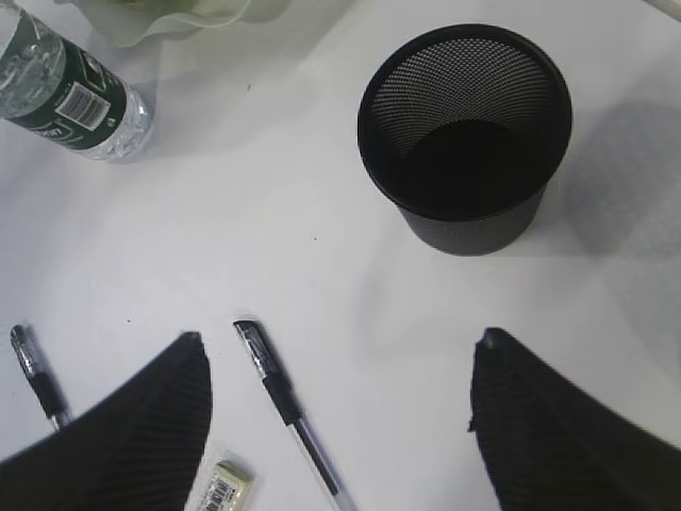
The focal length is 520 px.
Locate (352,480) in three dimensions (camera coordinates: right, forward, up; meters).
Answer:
(0.005, 0.292, -0.136)

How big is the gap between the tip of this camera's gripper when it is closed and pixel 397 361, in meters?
0.185

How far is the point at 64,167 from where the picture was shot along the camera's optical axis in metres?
0.389

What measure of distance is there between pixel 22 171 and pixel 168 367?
0.376 meters

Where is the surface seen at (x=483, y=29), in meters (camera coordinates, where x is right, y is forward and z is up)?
(0.058, 0.216, 0.085)

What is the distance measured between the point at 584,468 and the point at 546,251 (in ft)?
0.767

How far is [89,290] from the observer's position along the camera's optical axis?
0.362m

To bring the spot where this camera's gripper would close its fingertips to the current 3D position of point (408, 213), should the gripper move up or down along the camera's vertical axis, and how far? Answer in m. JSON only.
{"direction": "up", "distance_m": 0.035}

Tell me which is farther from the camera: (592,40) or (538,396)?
(592,40)

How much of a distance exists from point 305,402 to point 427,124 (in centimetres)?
17.6

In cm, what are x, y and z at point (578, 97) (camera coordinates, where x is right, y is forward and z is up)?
(13.4, 30.0, 7.9)

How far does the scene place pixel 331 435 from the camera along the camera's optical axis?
30.0cm

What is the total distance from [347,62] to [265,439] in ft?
0.791

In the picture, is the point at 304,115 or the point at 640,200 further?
the point at 304,115

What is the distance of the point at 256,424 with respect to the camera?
1.025 feet

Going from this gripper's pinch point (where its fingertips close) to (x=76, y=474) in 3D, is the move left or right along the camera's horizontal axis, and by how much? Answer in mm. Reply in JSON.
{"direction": "left", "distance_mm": 33}

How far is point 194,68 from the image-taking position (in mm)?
376

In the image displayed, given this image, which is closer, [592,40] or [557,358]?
[557,358]

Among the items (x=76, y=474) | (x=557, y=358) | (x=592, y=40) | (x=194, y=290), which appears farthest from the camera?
(x=194, y=290)

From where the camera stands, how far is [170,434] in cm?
9.4

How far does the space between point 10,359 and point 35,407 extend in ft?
0.136

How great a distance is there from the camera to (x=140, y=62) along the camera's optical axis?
1.277ft

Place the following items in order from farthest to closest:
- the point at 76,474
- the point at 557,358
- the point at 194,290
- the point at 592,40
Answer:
the point at 194,290, the point at 592,40, the point at 557,358, the point at 76,474

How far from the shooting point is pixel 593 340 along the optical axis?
27.3 cm

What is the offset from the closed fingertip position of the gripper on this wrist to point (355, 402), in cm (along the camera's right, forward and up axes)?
(0.9, 17.8, -7.0)

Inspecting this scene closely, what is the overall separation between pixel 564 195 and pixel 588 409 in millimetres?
230

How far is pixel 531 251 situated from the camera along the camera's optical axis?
0.290 metres
